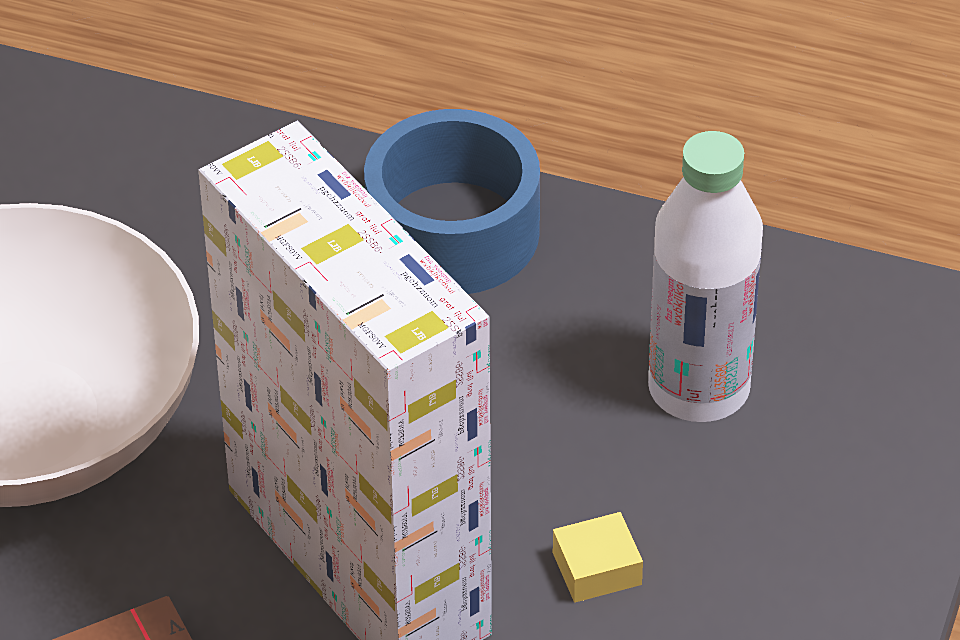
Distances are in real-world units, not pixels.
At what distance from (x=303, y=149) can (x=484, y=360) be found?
0.138 m

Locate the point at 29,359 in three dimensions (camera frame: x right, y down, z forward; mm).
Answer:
(-239, 21, 1802)

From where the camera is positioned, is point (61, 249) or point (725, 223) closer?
point (725, 223)

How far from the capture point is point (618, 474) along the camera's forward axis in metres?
1.751

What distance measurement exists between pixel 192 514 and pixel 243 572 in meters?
0.047

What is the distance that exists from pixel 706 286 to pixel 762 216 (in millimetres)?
1068

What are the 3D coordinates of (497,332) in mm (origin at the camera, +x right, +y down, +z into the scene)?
(9, 7, 1818)

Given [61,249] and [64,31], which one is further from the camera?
[64,31]

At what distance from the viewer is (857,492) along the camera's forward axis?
1.742m

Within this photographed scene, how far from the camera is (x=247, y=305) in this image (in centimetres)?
159.8

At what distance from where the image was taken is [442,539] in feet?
5.248

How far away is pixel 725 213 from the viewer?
167.5cm

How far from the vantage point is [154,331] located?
5.847 ft

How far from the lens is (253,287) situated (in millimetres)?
1581

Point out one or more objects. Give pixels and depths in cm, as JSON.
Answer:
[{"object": "bottle", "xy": [705, 285], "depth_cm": 169.7}, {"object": "box", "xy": [350, 392], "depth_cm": 153.7}]

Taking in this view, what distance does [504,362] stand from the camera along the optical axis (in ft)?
5.917

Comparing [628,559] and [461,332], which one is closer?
[461,332]

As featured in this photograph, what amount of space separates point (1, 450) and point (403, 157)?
279 millimetres
